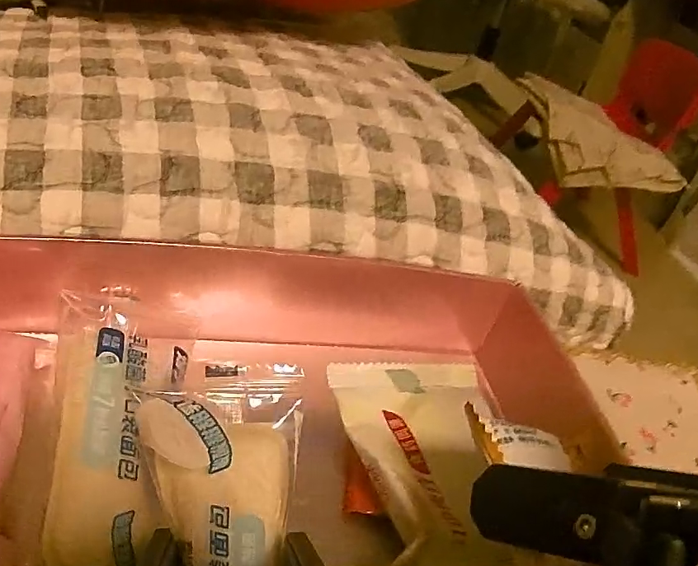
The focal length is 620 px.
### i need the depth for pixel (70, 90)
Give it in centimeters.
Close to 23.9 centimeters.

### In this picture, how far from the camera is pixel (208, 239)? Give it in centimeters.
About 24.0 centimeters.

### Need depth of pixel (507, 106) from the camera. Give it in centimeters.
Approximately 170.6 centimeters.

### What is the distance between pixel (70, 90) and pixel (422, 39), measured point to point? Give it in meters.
Around 1.869 meters.

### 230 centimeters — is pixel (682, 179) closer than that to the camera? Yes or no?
Yes

